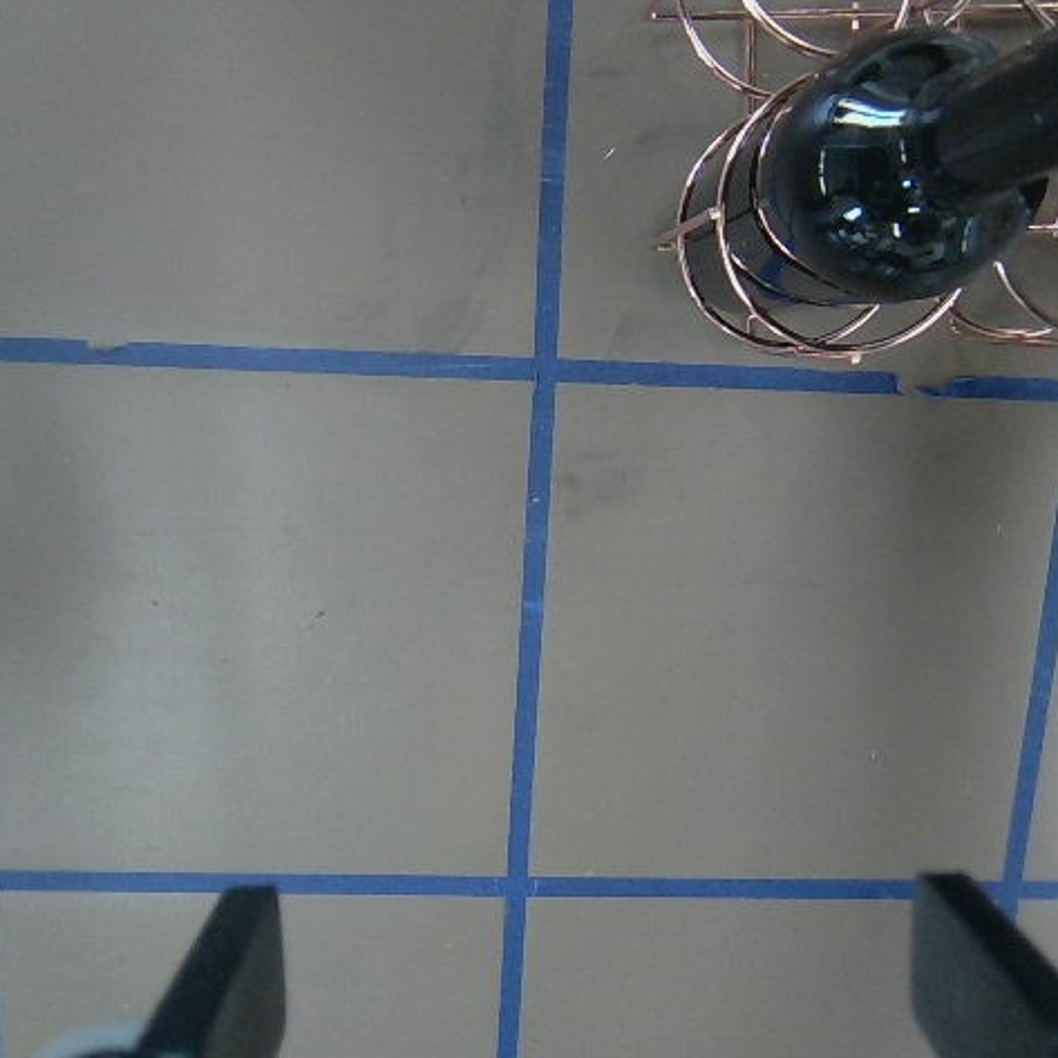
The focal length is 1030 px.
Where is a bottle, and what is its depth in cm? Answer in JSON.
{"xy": [898, 175], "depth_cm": 25.7}
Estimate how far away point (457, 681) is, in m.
0.464
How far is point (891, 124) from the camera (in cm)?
25.7
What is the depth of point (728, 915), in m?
0.493
